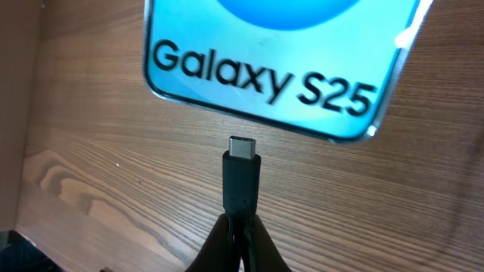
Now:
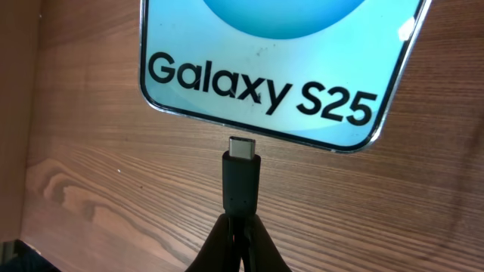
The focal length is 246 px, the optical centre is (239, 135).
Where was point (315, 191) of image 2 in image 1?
[315, 192]
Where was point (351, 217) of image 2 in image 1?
[349, 220]
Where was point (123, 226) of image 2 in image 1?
[120, 220]
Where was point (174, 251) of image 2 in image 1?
[170, 247]
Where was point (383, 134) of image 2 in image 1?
[384, 138]
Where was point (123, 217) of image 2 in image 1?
[120, 212]
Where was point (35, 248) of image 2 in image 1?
[29, 240]
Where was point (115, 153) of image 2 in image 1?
[114, 146]
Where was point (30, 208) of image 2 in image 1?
[26, 199]
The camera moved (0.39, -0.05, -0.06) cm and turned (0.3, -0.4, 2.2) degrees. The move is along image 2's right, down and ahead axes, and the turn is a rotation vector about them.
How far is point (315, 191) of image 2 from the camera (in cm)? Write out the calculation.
Match in image 1: (315, 192)
Lens distortion: small
With the camera's turn undone = (315, 192) rotated by (-0.3, 0.4, -2.2) degrees = (319, 190)
Parallax in x = 319 − 315 = 4 px, too small to triangulate
Estimated depth ≈ 27.3 cm
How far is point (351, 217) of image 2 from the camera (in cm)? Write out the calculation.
Match in image 1: (349, 220)
Lens distortion: small
With the camera's turn undone = (349, 220) rotated by (-0.3, 0.4, -2.2) degrees = (354, 217)
Parallax in x = 354 − 351 = 3 px, too small to triangulate
Estimated depth ≈ 25.4 cm
